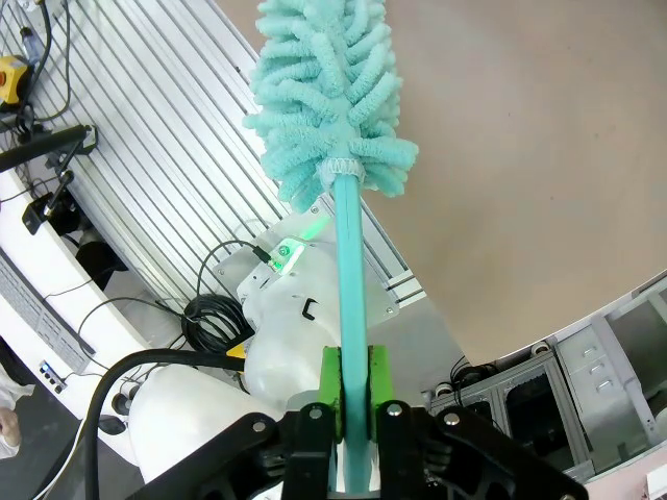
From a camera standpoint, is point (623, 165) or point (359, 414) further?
point (623, 165)

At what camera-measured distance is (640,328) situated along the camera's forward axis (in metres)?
1.310

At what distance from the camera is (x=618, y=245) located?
363mm

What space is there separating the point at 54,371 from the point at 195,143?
74.4 centimetres

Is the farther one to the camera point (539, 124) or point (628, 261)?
point (628, 261)

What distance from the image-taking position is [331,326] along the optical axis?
0.450 m

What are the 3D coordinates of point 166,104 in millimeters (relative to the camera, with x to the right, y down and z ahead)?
(-259, -242, 514)

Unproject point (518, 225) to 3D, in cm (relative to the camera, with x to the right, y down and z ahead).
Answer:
(20.7, -3.7, 37.9)

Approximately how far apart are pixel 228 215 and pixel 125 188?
0.210 m

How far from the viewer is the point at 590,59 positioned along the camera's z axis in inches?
10.90

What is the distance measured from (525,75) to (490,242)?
186mm

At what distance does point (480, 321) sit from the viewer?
1.466 ft

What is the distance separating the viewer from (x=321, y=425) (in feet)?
0.315

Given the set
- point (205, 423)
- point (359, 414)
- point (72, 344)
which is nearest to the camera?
point (359, 414)

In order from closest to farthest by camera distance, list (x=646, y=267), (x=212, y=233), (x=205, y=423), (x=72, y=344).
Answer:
(x=205, y=423), (x=646, y=267), (x=212, y=233), (x=72, y=344)

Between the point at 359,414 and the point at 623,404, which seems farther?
the point at 623,404

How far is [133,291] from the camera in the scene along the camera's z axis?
0.703 m

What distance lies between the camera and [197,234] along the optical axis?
61.8 cm

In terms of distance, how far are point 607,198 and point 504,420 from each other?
1236mm

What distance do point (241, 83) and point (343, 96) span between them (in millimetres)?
425

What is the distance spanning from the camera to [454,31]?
0.976 ft

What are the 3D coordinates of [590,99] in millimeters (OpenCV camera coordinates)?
(268, -165, 297)

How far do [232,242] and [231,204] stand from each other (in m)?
0.065
